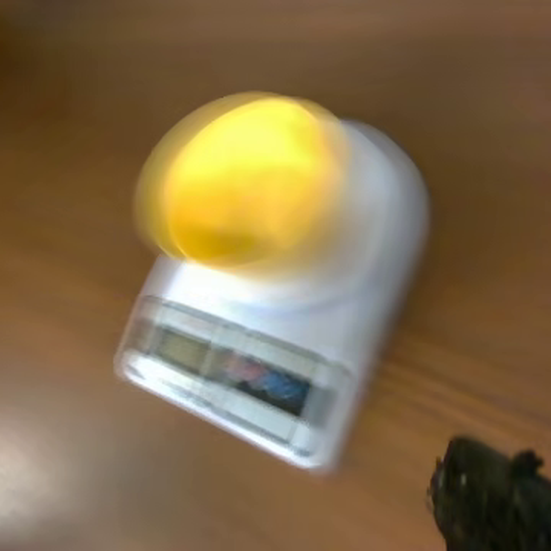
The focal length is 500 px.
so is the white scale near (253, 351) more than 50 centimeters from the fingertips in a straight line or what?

no

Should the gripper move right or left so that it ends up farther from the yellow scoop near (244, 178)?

left

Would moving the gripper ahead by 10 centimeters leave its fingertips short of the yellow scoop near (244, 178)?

yes

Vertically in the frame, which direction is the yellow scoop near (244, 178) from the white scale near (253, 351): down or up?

up

